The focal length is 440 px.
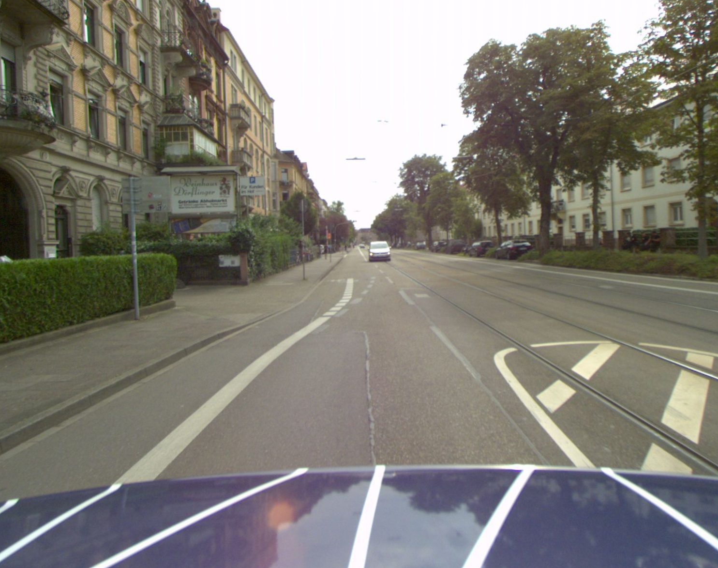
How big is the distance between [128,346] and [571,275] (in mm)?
15801

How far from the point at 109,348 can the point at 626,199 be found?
37.5 metres

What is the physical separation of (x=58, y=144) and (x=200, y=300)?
7.98 m

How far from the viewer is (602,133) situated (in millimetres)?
20419

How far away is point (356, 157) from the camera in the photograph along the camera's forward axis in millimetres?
36064

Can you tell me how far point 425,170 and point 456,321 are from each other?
57.7 meters

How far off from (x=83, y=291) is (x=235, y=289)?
897 cm

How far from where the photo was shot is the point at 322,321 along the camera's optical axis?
9.73 m

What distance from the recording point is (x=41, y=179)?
14745 mm

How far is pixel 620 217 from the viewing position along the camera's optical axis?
114 feet

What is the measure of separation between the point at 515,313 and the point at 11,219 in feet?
51.7

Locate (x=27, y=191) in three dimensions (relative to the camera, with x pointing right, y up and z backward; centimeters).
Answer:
(-1049, 299, -1445)

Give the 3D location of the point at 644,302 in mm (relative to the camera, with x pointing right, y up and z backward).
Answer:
(6673, -428, -9973)

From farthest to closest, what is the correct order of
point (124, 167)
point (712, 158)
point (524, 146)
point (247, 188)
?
point (524, 146) → point (124, 167) → point (247, 188) → point (712, 158)

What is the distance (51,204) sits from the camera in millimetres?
15259

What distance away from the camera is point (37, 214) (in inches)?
581

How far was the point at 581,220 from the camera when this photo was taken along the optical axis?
135 ft

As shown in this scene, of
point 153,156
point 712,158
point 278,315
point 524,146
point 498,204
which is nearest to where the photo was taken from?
point 278,315

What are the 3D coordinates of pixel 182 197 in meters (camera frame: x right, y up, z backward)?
(-6.78, 3.40, -17.31)

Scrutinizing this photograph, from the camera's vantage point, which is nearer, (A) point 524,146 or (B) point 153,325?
(B) point 153,325

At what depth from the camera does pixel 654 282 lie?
45.1 feet

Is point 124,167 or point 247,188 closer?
point 247,188

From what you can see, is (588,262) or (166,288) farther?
(588,262)
